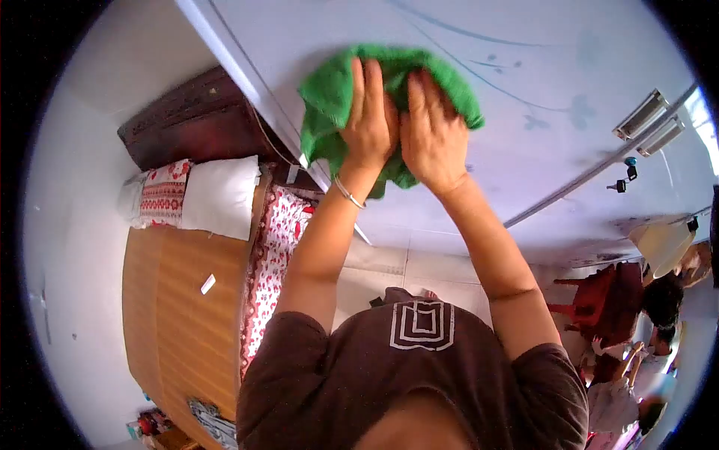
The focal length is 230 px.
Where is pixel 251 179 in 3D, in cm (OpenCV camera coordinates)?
(-65.6, -29.6, 104.1)

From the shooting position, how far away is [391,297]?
1.772 ft

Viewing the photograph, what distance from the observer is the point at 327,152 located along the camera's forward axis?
333 millimetres

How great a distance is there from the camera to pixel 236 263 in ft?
3.452

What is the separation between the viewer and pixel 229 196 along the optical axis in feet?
3.472

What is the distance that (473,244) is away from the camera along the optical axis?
293mm

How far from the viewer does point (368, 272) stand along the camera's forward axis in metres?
1.539

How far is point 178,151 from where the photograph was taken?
1.080m

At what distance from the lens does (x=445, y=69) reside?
15.7 cm

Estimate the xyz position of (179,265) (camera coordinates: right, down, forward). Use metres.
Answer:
(-1.332, 0.193, 1.118)

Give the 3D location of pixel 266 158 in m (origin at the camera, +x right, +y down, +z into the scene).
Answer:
(-0.588, -0.417, 1.075)

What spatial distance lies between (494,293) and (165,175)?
196.5 cm

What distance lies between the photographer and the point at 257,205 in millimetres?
1067

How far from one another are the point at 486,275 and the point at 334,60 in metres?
0.314

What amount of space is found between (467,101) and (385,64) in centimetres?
8.3

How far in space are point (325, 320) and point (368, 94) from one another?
0.993 ft
